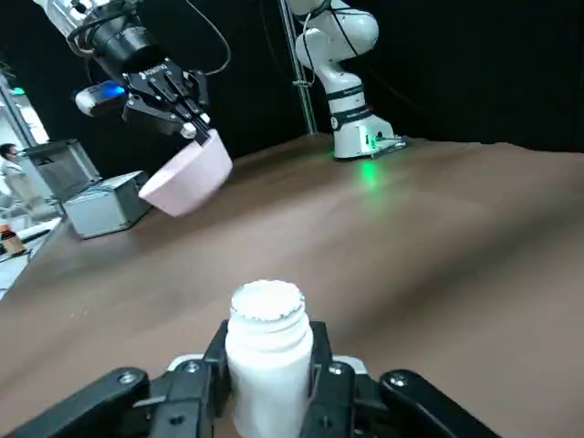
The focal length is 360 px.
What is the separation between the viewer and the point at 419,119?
1082 mm

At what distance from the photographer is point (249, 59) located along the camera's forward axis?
1.552m

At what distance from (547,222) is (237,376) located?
54.0 centimetres

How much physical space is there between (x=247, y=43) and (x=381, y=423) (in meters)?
1.678

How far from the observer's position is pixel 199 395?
0.096 metres

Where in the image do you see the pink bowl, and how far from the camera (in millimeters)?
(190, 175), 363 millimeters

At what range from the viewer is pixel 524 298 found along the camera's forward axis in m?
0.378

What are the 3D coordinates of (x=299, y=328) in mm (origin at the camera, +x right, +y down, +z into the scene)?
(2, 37, 127)

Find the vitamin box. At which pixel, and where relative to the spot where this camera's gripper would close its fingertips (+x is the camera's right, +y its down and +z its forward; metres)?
(270,360), offset (0.000, -0.003, -0.034)

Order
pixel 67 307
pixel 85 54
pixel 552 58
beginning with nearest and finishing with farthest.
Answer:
pixel 85 54 → pixel 67 307 → pixel 552 58

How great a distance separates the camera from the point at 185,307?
0.538 metres

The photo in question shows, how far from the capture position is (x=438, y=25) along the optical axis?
2.881ft

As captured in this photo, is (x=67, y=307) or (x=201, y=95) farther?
(x=67, y=307)

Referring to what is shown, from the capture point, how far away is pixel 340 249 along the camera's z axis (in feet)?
1.908

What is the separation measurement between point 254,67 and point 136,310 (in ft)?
4.295

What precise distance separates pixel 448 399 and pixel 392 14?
112.2 cm

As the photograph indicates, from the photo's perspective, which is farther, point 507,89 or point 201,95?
point 507,89

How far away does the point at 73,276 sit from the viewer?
769 mm

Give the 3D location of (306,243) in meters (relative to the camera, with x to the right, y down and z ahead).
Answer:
(0.022, 0.034, 0.636)
